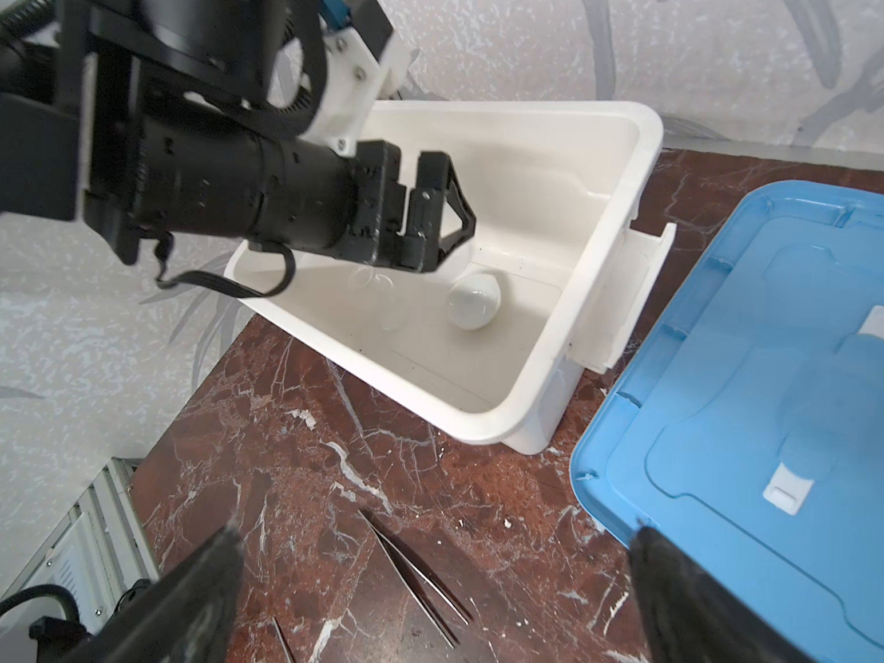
Query: Reading the camera's view from left to right, is the gripper reached after the blue rectangular lid?
Result: no
Query: Scanning the camera image from right to left, does the blue rectangular lid show up earlier than the gripper?
Result: yes
